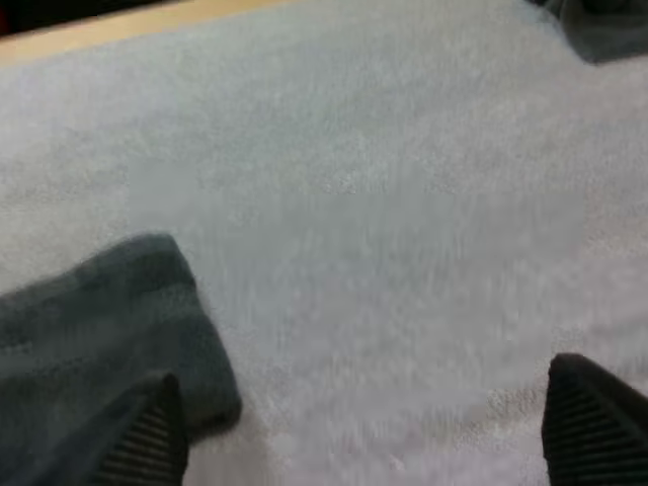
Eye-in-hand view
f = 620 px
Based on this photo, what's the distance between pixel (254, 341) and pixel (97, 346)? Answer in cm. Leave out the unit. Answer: 8.9
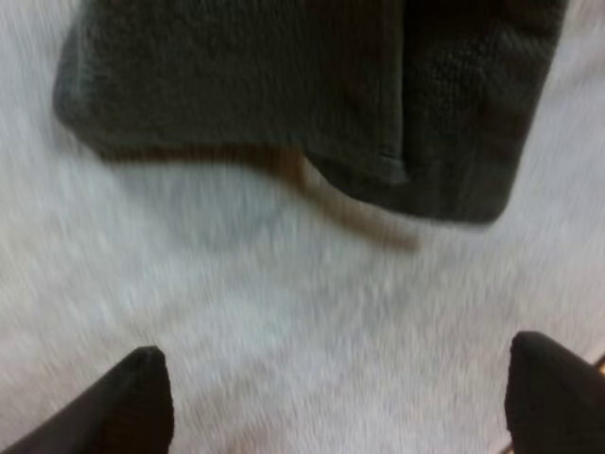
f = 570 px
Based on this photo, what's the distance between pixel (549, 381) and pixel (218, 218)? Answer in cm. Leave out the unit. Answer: 21.4
